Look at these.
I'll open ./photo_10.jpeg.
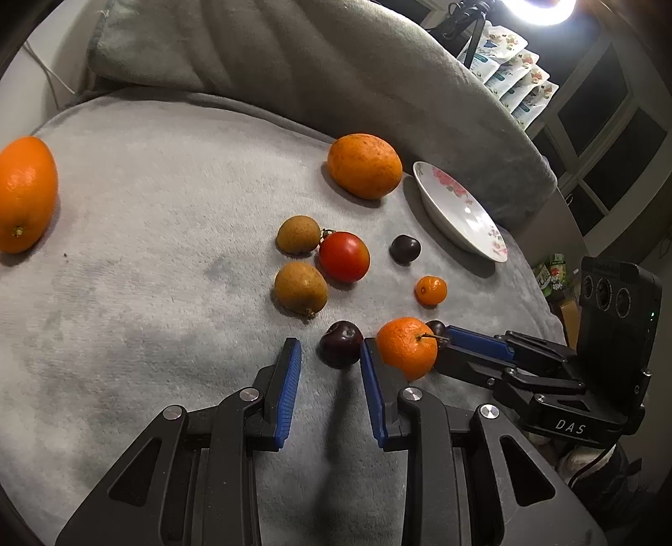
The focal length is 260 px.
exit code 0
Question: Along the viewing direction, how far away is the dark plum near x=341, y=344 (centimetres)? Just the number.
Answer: 12.4

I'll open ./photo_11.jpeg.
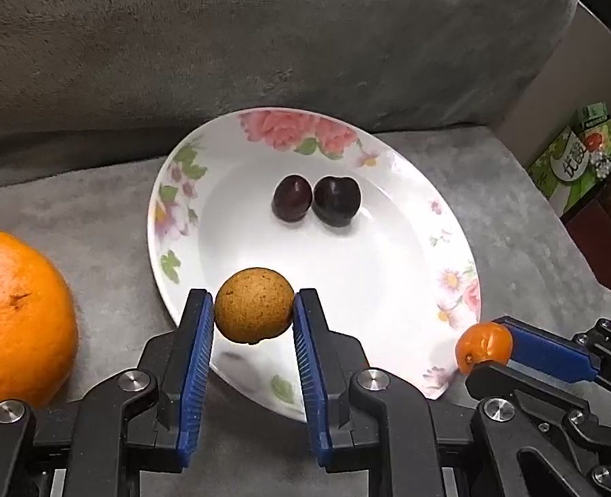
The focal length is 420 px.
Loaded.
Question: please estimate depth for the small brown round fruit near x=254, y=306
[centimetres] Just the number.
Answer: 12.2

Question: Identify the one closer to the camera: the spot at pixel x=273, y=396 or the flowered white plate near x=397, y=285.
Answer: spot at pixel x=273, y=396

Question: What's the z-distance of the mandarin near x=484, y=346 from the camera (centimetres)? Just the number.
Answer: 15.8

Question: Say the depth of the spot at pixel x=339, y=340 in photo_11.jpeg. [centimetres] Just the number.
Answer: 10.1

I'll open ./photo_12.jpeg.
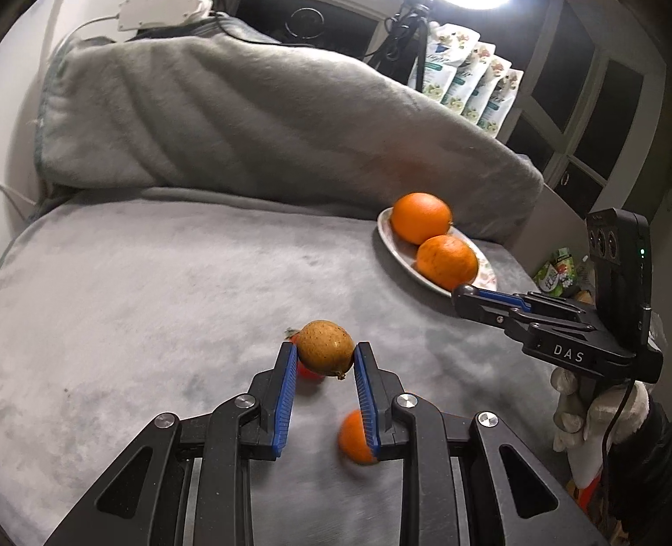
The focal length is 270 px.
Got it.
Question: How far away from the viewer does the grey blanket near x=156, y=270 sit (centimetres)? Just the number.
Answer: 19.4

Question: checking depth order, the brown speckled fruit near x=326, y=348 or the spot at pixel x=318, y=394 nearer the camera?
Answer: brown speckled fruit near x=326, y=348

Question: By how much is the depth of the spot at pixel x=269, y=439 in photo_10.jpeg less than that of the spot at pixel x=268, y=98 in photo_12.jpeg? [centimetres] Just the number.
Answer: 15.8

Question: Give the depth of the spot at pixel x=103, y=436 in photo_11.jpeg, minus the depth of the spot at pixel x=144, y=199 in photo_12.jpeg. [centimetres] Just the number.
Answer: -18.8

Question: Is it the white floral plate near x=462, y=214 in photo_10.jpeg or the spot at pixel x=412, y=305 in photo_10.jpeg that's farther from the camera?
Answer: white floral plate near x=462, y=214 in photo_10.jpeg

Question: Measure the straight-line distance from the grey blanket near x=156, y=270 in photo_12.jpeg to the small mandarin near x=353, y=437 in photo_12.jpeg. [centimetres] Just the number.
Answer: 20.0

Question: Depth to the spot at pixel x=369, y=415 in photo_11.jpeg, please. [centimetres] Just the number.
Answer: 8.1

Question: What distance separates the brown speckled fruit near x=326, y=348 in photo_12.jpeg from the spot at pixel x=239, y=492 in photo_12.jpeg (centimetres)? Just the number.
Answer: 7.5

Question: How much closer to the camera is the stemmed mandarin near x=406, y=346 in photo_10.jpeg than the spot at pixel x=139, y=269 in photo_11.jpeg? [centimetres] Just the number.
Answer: 5.6

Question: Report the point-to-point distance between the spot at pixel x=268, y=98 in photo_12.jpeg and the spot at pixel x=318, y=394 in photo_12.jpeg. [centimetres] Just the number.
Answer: 26.9

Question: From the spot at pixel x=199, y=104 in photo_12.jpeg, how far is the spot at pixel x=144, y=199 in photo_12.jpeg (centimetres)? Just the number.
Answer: 13.2

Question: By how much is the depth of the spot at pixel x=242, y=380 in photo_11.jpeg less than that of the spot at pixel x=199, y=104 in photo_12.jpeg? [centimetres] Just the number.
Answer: 5.6

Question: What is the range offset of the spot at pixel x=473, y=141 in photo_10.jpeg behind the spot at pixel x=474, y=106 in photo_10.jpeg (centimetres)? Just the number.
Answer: 5.1

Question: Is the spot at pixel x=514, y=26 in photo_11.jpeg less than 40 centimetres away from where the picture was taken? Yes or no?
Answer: Yes.

